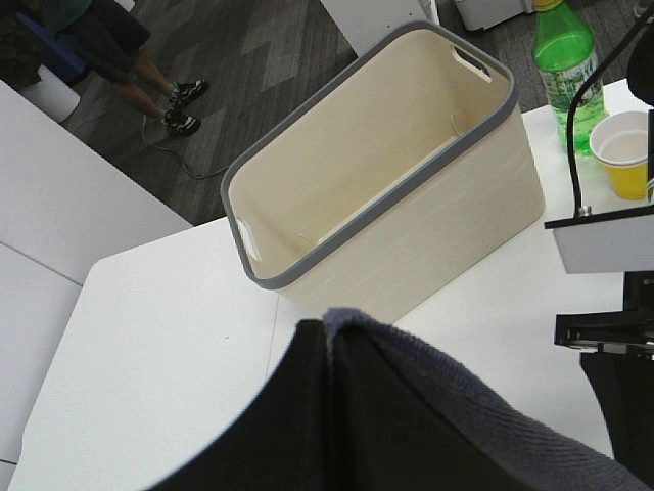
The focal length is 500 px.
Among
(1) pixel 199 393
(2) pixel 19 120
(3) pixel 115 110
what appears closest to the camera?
(1) pixel 199 393

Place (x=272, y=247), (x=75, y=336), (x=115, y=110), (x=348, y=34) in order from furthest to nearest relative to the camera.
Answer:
(x=115, y=110) > (x=348, y=34) > (x=75, y=336) > (x=272, y=247)

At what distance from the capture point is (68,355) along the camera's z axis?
3.467ft

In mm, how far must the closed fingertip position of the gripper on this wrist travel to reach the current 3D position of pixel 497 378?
501

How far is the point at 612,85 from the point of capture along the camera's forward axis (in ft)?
2.303

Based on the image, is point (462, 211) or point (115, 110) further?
point (115, 110)

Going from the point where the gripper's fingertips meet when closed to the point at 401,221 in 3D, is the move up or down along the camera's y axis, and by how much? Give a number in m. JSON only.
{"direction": "up", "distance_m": 0.034}

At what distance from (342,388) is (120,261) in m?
1.171

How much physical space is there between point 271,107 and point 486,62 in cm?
223.5

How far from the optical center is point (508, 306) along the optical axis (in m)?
0.600

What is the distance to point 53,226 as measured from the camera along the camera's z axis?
1.231 meters

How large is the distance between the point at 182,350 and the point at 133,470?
0.626ft

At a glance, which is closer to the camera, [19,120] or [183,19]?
[19,120]

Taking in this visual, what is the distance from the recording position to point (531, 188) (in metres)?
0.601

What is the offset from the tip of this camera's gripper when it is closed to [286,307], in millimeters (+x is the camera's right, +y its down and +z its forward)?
(-60, 101, 676)

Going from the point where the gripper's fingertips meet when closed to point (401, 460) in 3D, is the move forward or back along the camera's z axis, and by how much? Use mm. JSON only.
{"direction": "back", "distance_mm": 56}

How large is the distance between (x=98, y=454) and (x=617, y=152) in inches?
34.88

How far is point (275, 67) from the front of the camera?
115.20 inches

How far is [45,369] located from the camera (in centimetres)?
109.4

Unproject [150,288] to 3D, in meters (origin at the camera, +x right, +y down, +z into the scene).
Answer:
(-0.354, 0.133, 1.029)

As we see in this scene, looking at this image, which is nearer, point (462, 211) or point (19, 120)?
point (462, 211)

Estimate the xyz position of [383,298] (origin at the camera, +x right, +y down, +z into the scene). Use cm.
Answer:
(7.3, 9.3, 62.9)

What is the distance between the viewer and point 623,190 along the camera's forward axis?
59.2 cm

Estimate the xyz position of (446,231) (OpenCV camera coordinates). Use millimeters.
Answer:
(142, 10, 591)

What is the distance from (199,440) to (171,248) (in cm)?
44.5

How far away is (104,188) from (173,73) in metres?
2.545

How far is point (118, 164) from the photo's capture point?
132.70 inches
